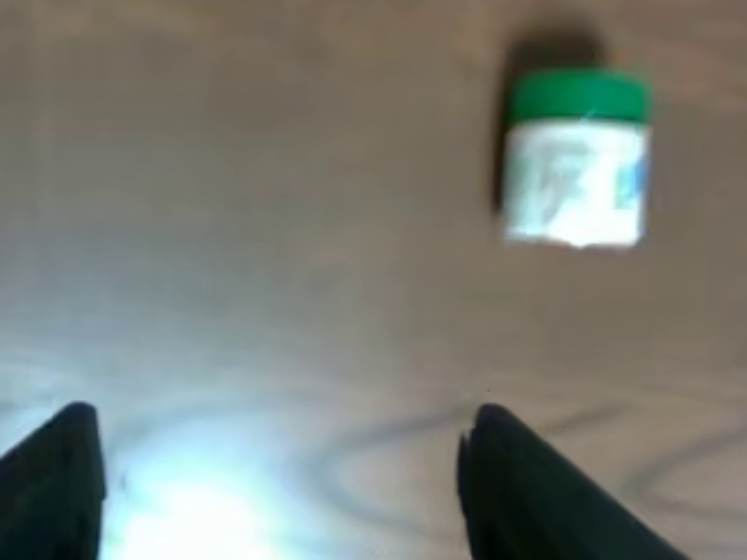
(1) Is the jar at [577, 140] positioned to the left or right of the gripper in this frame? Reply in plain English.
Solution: To line up with the jar at [577, 140], the gripper must shift right.
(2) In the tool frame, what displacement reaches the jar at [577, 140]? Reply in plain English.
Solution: In the gripper frame, the offset from the fingertips to the jar at [577, 140] is 14.2 cm right, 6.3 cm down and 25.2 cm forward.
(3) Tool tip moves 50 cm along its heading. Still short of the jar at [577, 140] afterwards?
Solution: No
